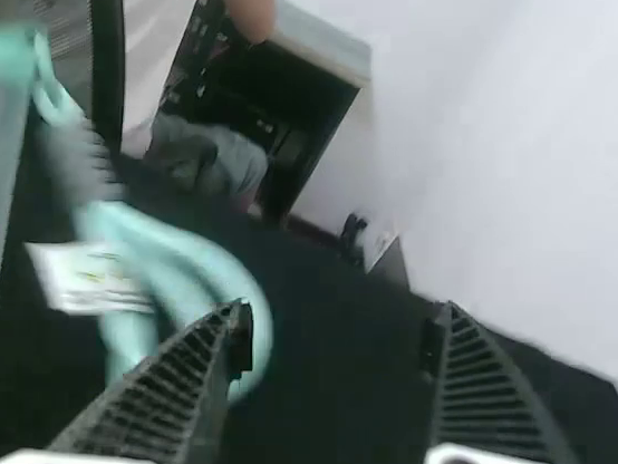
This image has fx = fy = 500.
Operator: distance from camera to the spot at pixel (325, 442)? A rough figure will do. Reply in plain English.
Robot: The estimated depth of the spot at pixel (325, 442) from the camera is 34 centimetres.
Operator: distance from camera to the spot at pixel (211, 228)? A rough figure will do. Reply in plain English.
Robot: The estimated depth of the spot at pixel (211, 228) from the camera is 44 centimetres.
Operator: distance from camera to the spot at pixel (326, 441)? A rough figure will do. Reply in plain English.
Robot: The estimated depth of the spot at pixel (326, 441) from the camera is 34 centimetres.
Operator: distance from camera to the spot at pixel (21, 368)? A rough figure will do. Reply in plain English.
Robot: The estimated depth of the spot at pixel (21, 368) from the camera is 28 centimetres.
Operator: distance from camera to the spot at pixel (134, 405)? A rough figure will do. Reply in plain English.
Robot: The estimated depth of the spot at pixel (134, 405) from the camera is 9 centimetres.
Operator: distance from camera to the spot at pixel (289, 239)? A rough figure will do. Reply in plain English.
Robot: The estimated depth of the spot at pixel (289, 239) from the camera is 48 centimetres.
